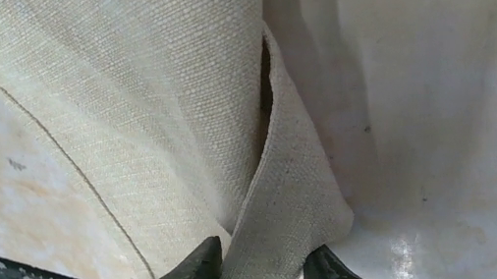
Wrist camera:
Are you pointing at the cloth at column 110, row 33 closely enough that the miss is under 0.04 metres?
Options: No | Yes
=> No
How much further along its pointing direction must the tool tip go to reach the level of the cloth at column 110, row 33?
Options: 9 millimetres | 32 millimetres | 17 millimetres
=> 32 millimetres
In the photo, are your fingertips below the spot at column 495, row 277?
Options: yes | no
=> no
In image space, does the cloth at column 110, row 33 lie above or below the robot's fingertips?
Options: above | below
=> above
